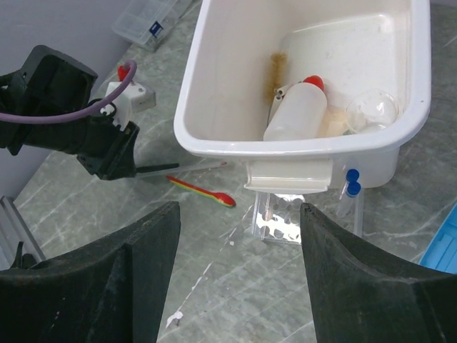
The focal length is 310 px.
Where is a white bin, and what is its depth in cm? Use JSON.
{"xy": [355, 42], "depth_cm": 47.1}
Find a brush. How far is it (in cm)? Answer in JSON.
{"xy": [277, 63], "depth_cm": 49.1}
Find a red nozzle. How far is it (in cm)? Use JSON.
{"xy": [315, 80], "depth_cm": 44.2}
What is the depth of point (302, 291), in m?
0.38
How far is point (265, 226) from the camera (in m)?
0.43
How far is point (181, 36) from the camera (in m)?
0.66
